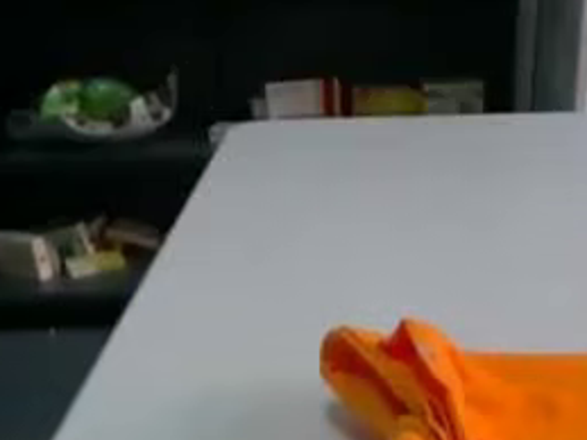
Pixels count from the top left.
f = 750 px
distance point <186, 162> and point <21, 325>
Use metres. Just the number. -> 0.63
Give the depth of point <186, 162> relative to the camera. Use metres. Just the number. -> 1.71
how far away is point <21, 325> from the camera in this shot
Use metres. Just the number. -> 1.94
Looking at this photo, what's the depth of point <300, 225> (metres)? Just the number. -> 0.46
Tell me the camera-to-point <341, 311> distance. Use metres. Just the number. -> 0.36
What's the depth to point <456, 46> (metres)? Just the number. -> 1.81
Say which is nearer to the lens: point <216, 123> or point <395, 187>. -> point <395, 187>
